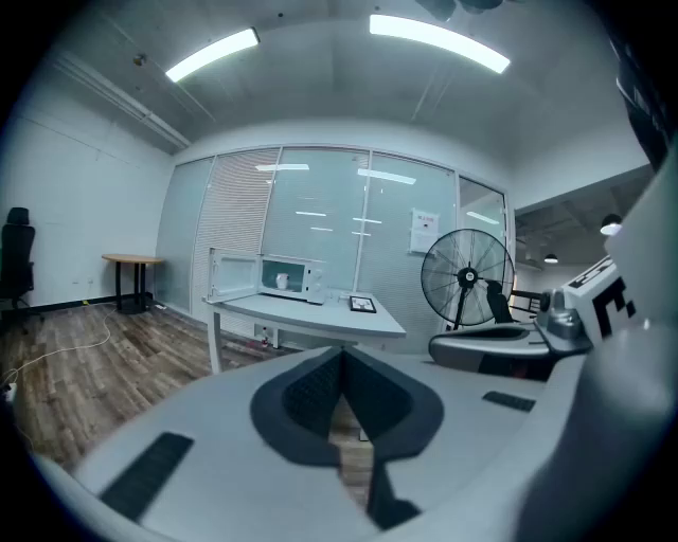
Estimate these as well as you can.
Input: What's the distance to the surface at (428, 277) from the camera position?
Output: roughly 4.0 ft
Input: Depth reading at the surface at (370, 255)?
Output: roughly 5.3 ft
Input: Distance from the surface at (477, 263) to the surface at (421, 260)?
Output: roughly 1.9 ft
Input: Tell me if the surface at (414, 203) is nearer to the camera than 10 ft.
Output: yes
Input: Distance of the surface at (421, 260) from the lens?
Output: roughly 5.3 ft
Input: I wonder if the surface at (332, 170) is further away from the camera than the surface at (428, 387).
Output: yes
